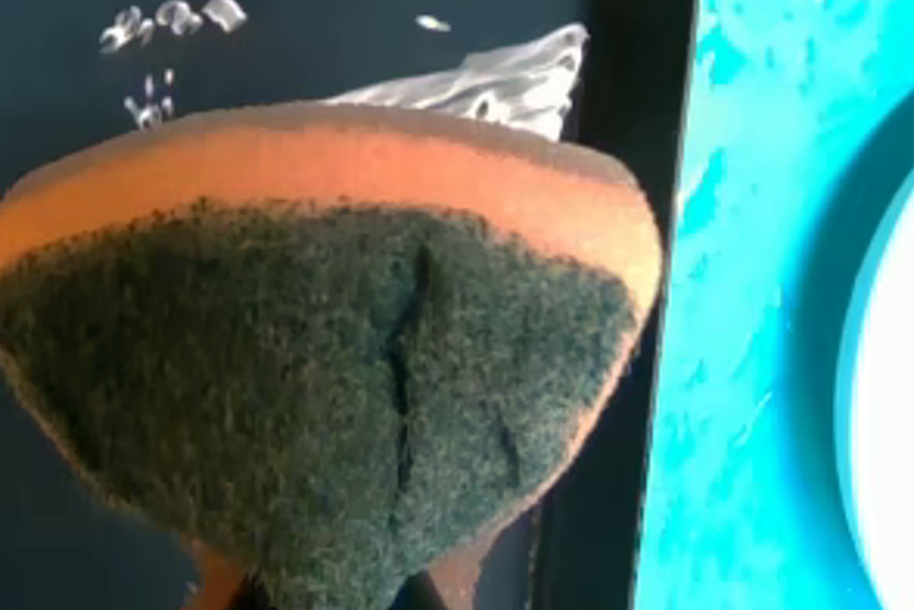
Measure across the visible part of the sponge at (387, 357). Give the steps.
True size ≈ 3.9 cm
Opposite edges: (160, 129), (529, 499)
Size in the image = √((529 - 160)² + (499 - 129)²) = 523 px
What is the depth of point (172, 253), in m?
0.07
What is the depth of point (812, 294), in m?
0.23
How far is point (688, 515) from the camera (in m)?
0.23
